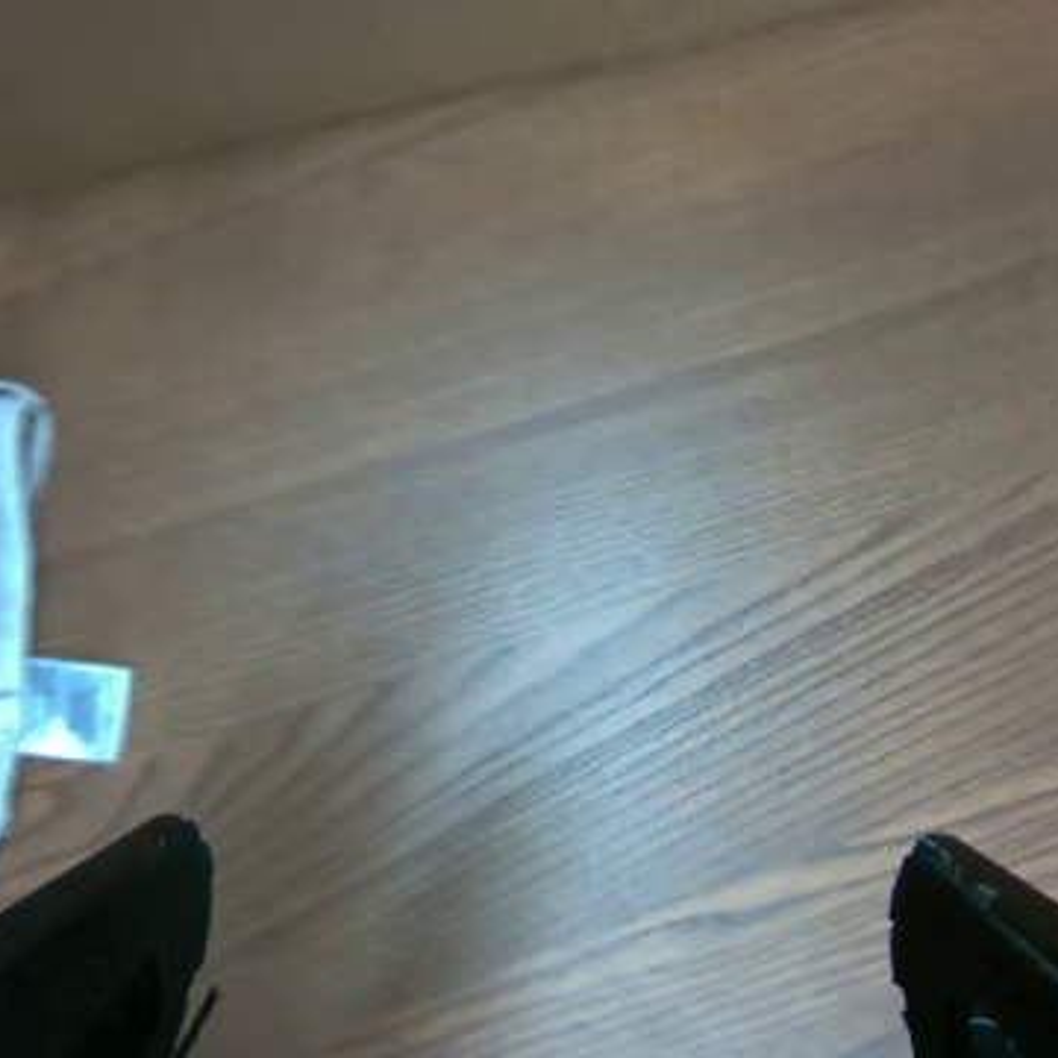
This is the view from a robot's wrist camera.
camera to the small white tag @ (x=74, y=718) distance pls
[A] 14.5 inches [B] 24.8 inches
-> [A]
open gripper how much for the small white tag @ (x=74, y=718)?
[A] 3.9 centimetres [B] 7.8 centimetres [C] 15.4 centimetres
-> [A]
